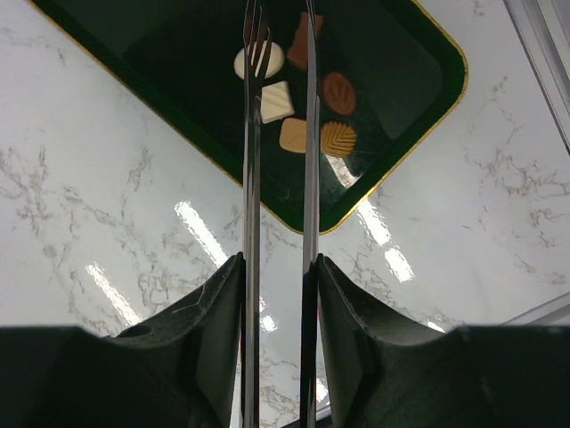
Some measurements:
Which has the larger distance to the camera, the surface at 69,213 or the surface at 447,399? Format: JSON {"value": "surface at 69,213"}
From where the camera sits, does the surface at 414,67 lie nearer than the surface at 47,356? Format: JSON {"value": false}
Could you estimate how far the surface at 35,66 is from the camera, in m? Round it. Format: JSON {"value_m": 0.28}
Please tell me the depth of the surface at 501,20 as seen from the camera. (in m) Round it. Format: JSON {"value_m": 0.26}
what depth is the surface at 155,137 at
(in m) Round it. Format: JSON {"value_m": 0.29}
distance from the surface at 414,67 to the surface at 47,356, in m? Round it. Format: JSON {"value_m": 0.29}
